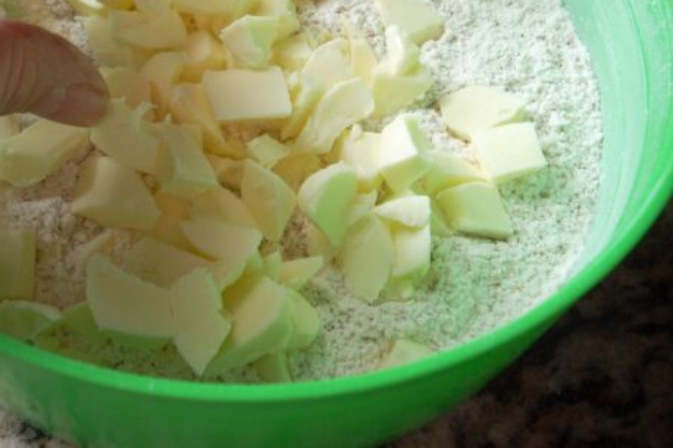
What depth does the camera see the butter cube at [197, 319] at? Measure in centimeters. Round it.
43 cm.

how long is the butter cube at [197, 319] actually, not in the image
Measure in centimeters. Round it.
3 cm.

